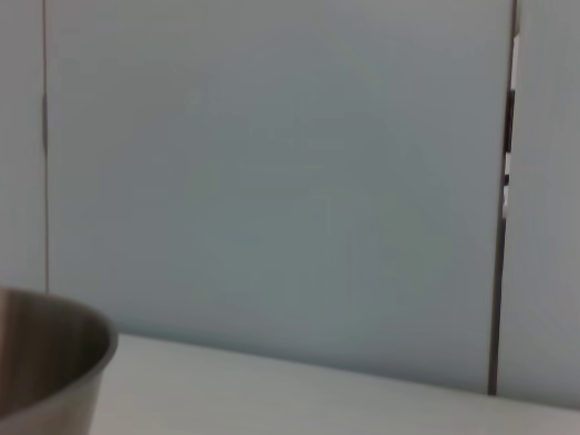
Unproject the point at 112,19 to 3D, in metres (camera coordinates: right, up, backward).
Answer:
(-0.149, 0.167, -0.577)

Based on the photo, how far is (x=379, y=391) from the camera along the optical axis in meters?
0.476

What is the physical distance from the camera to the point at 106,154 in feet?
1.963

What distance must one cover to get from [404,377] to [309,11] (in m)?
0.286

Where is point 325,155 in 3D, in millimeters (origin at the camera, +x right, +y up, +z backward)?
(28, 48, -513)

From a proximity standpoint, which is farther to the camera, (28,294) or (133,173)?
(133,173)

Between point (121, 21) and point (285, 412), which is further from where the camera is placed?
point (121, 21)

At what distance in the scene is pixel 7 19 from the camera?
0.622 m

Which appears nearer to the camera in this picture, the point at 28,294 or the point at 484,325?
the point at 28,294

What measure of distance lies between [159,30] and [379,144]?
20.9cm

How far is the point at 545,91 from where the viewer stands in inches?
17.43

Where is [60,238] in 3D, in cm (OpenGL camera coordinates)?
(-21.2, -1.9, -63.2)

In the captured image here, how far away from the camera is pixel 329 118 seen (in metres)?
0.508

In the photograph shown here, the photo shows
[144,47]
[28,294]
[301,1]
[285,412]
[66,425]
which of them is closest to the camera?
[66,425]

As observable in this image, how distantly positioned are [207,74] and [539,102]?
257 mm

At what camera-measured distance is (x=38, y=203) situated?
63.7 cm

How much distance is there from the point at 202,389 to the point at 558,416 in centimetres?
24.1

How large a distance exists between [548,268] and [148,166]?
333 mm

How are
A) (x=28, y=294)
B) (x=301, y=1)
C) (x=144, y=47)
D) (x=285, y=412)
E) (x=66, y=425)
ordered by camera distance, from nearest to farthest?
(x=66, y=425)
(x=28, y=294)
(x=285, y=412)
(x=301, y=1)
(x=144, y=47)

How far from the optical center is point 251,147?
538mm

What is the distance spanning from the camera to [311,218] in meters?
0.524

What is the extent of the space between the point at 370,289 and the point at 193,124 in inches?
7.84

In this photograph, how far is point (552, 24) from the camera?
437 mm
